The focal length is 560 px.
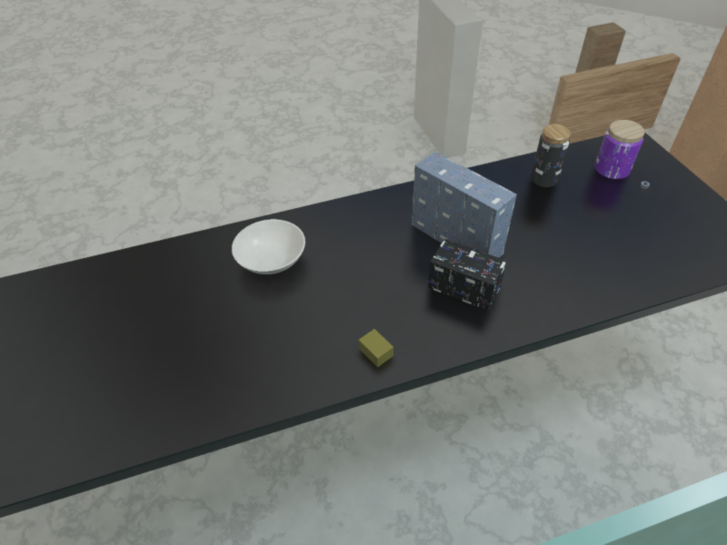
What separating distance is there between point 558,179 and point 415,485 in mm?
899

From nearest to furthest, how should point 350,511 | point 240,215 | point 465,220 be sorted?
point 465,220, point 350,511, point 240,215

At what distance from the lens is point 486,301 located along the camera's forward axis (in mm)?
1037

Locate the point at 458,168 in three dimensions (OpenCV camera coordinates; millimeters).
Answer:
(183, -201, 1087)

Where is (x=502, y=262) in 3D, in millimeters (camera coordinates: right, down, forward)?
(256, -19, 1034)

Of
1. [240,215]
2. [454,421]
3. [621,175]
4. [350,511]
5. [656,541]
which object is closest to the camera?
[656,541]

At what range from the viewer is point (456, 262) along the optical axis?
1.04m

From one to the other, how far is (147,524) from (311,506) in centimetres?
43.8

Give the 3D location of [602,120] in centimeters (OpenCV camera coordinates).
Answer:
(106.9, -68.2, 252.0)

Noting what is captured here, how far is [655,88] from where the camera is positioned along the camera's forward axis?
8.158 feet

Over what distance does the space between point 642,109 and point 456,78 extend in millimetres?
936

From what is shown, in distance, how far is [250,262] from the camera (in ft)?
3.75

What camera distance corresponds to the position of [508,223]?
1.08 meters

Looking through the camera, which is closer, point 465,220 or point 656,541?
point 656,541

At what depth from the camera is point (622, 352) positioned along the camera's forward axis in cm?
182.7

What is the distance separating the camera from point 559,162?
1.23 m

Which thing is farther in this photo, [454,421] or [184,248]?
[454,421]

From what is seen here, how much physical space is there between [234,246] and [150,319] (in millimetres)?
210

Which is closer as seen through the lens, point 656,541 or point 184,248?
point 656,541

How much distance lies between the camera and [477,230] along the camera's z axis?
3.514 feet

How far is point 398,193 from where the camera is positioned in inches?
50.65

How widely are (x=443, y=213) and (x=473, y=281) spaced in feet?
0.56

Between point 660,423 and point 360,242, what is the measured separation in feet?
3.69
